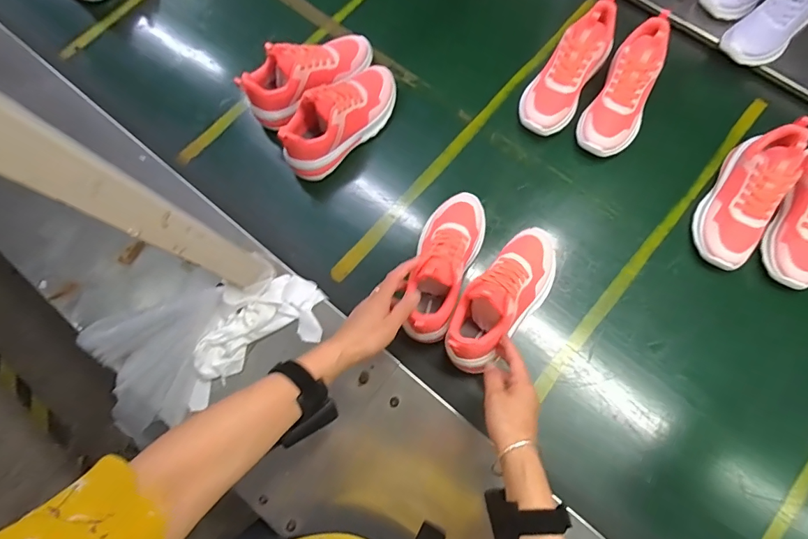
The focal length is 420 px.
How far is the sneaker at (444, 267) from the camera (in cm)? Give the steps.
Edge pixels: (472, 193), (412, 339)
Physical span parallel to the image plane ~ 22.3 cm
Span in the image = sqrt((472 - 412)**2 + (339 - 193)**2) = 158 px
Distance from the camera = focal length * physical span / span in the image = 420 * 22.3 / 158 = 59.3 cm
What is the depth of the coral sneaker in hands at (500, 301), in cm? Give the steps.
Edge pixels: (552, 237), (450, 360)
Physical span parallel to the image plane ~ 22.2 cm
Span in the image = sqrt((552 - 450)**2 + (360 - 237)**2) = 160 px
Distance from the camera = focal length * physical span / span in the image = 420 * 22.2 / 160 = 58.3 cm
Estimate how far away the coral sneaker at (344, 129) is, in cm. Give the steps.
Edge pixels: (284, 160), (389, 70)
Physical span parallel to the image plane ~ 22.5 cm
Span in the image = sqrt((389 - 284)**2 + (160 - 70)**2) = 138 px
Distance from the camera = focal length * physical span / span in the image = 420 * 22.5 / 138 = 68.5 cm
